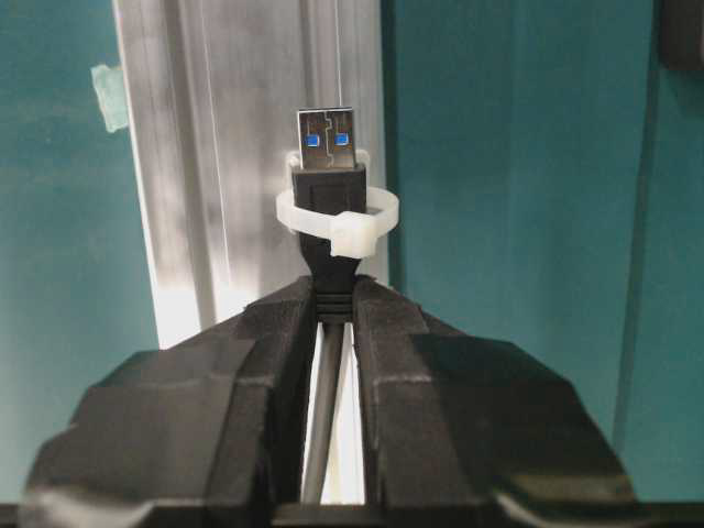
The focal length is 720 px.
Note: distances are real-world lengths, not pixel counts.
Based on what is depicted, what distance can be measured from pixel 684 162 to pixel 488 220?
6.4cm

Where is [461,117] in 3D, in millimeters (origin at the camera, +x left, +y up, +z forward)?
(-32, 43, 204)

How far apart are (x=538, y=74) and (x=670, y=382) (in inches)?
4.43

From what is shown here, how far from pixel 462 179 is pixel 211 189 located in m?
0.074

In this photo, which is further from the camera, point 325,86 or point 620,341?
point 620,341

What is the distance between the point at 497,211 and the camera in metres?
0.215

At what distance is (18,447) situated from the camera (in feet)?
0.695

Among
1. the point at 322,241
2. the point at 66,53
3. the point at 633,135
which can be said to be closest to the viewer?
the point at 322,241

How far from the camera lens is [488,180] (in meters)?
0.211

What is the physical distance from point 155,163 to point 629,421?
0.572 feet

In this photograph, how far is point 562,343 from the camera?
0.754 feet

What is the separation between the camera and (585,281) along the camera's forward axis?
226 millimetres

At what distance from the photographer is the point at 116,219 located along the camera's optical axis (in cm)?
19.8

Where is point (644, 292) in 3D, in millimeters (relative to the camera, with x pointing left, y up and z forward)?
(-94, -7, 230)

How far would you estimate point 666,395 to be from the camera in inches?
9.52

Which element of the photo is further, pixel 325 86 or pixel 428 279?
pixel 428 279

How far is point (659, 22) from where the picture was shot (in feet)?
0.679

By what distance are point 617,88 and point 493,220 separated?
5.2 centimetres

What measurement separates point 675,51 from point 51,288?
18.6cm

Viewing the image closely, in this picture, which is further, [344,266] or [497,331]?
[497,331]

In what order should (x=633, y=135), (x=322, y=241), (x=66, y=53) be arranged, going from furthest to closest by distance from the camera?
1. (x=633, y=135)
2. (x=66, y=53)
3. (x=322, y=241)

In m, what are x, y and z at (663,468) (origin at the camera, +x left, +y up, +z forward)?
(-0.108, -0.068, 0.248)

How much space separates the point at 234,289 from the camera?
0.607 ft
